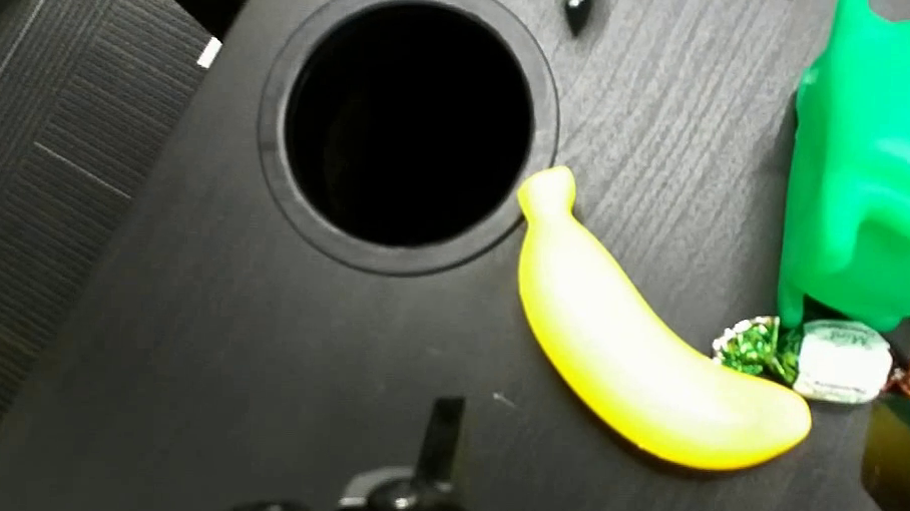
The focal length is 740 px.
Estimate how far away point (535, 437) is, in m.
0.208
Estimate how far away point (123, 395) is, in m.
0.216
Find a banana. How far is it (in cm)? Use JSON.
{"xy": [703, 414], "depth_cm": 18.7}
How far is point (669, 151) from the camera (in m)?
0.211
